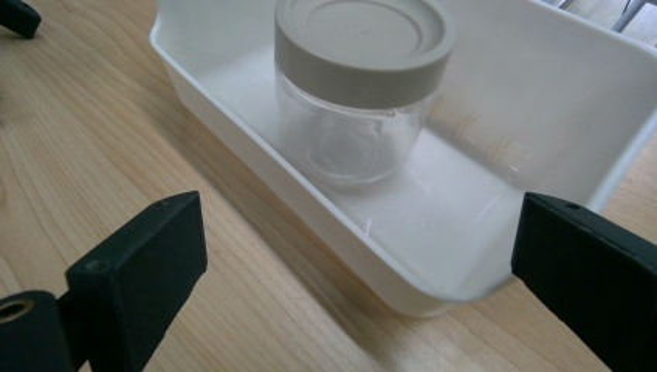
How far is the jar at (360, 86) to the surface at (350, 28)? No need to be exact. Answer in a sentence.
The Euclidean distance from the jar at (360, 86) to the surface at (350, 28) measures 4 cm.
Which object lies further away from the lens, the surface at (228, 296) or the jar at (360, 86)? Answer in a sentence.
Given the surface at (228, 296) and the jar at (360, 86), the farther one from the lens is the surface at (228, 296).
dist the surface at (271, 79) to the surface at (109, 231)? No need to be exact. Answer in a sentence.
The real-world distance between the surface at (271, 79) and the surface at (109, 231) is approximately 15 cm.
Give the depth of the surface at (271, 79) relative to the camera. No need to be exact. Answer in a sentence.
The distance from the camera to the surface at (271, 79) is 25 cm.
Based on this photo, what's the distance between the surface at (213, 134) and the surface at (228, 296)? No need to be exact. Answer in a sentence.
distance from the surface at (213, 134) to the surface at (228, 296) is roughly 11 cm
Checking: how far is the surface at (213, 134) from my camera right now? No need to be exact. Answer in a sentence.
From the viewpoint of this photo, the surface at (213, 134) is 22 cm away.
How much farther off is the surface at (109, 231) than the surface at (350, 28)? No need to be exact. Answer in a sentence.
The surface at (109, 231) is farther from the camera than the surface at (350, 28) by 3 cm.
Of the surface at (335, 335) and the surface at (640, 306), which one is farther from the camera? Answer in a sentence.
Given the surface at (640, 306) and the surface at (335, 335), the farther one from the lens is the surface at (335, 335).
